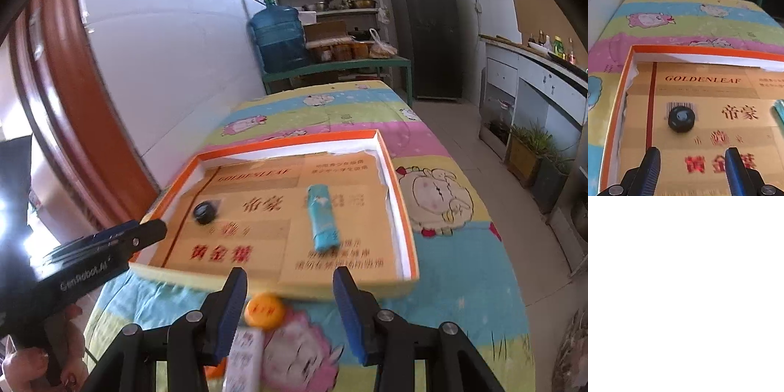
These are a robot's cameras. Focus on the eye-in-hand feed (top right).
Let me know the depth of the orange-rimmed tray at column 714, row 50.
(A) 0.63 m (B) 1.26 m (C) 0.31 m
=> (C)
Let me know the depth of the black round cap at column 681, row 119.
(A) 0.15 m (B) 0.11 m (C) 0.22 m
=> (C)
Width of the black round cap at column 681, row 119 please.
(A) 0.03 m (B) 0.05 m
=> (A)
